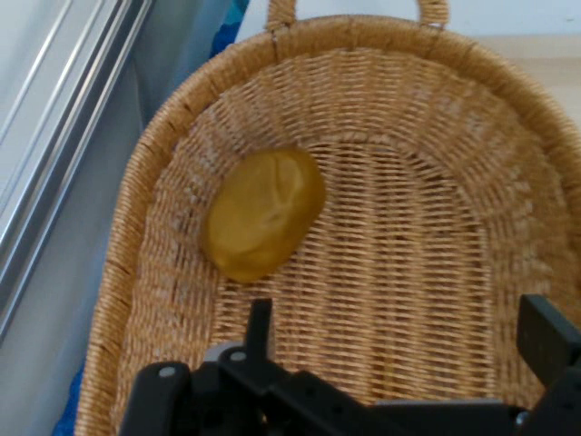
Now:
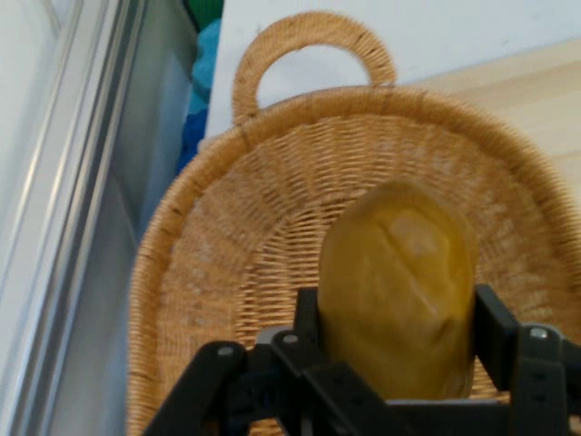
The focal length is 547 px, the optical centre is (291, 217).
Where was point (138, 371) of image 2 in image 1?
[116, 260]
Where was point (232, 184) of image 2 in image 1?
[251, 96]
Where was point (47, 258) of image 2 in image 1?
[48, 130]
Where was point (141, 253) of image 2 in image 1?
[141, 142]
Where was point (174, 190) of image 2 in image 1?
[189, 84]
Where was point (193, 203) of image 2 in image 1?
[207, 105]
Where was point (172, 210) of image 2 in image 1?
[183, 105]
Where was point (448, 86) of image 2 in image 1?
[502, 48]
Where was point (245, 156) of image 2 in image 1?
[270, 68]
